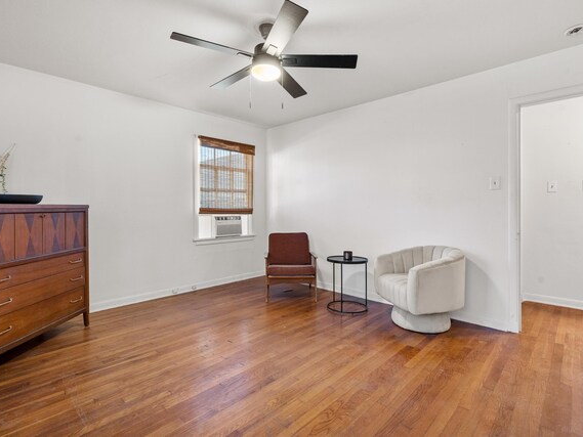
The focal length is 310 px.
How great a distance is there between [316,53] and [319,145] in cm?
194

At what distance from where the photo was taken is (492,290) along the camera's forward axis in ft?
10.3

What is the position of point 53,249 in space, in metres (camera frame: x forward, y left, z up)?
(2.79, 2.09, -0.27)

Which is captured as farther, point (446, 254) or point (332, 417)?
point (446, 254)

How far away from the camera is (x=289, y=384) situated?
214cm

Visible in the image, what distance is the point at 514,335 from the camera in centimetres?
293

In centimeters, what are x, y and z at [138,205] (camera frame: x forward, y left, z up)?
(406, 196, 17)

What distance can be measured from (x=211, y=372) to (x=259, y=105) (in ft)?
11.1

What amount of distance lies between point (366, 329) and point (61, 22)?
3662 mm

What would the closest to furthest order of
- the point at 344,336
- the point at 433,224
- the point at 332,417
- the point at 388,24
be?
the point at 332,417 < the point at 388,24 < the point at 344,336 < the point at 433,224

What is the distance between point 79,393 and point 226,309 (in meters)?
1.79

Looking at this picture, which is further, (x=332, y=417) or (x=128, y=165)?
(x=128, y=165)

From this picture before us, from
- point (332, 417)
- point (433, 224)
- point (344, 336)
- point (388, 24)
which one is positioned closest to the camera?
point (332, 417)

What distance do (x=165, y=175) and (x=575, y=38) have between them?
14.8 ft

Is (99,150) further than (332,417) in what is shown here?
Yes

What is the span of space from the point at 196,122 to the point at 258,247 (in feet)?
7.45

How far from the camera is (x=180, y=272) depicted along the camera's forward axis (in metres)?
4.48

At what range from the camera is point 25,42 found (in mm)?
2693

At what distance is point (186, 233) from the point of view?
179 inches

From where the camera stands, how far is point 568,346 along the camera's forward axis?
2.66 metres

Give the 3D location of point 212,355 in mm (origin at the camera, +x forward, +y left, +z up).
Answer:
(2573, 644, -1124)

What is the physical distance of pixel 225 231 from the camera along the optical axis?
16.5 ft

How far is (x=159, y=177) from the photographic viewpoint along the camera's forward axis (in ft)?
14.0
